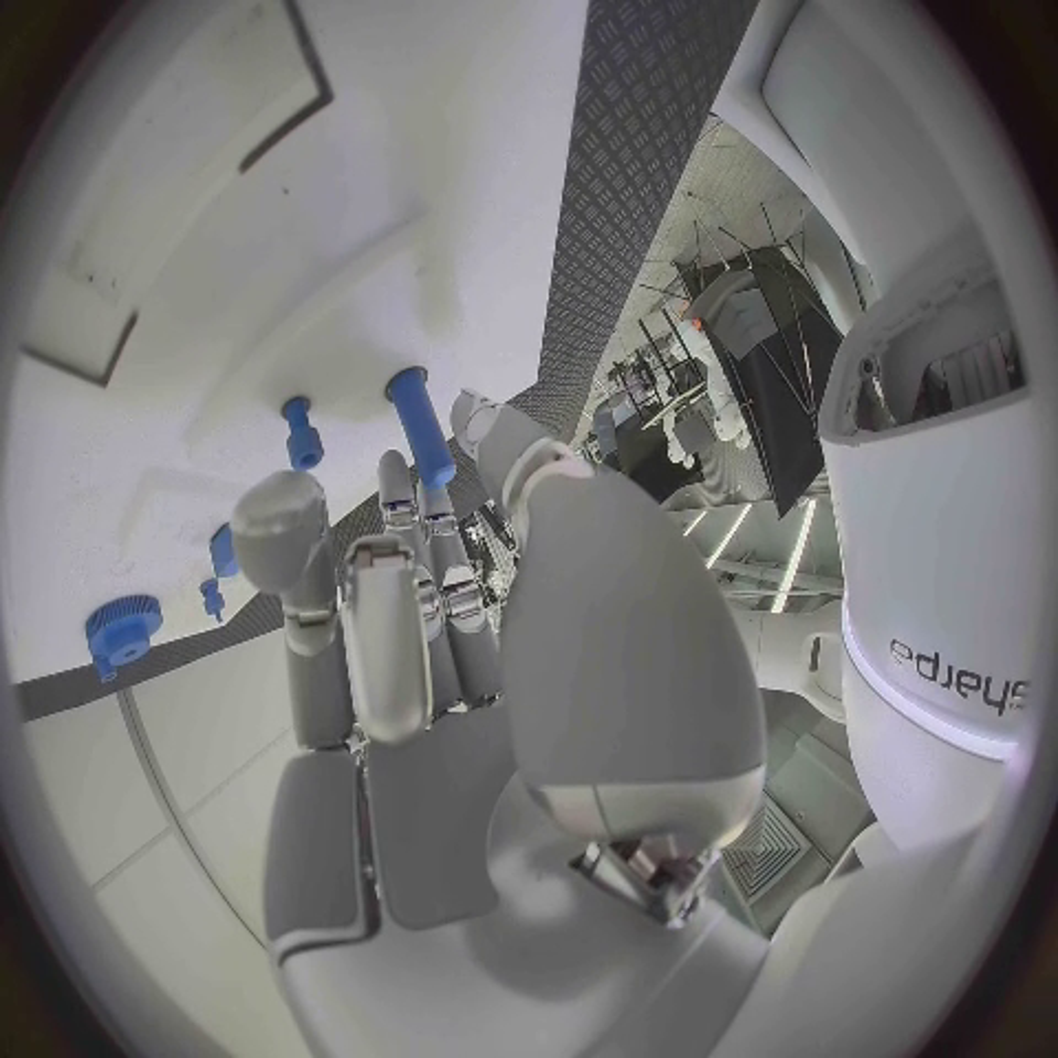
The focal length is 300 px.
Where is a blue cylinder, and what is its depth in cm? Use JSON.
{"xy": [430, 452], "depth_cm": 11.5}
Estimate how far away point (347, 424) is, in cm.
12.7
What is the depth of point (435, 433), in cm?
11.6
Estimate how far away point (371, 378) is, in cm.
11.2
